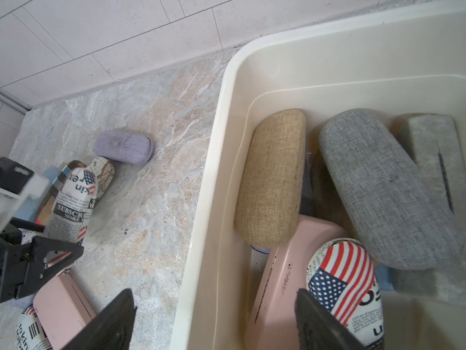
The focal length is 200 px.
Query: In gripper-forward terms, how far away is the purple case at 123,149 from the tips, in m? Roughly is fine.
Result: Something like 0.34 m.
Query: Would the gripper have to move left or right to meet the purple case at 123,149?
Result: Left!
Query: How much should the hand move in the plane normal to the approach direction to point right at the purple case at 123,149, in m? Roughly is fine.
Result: Move 0.19 m to the left and 0.04 m down.
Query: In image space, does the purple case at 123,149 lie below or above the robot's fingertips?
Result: In the 2D image, the purple case at 123,149 is above the robot's fingertips.
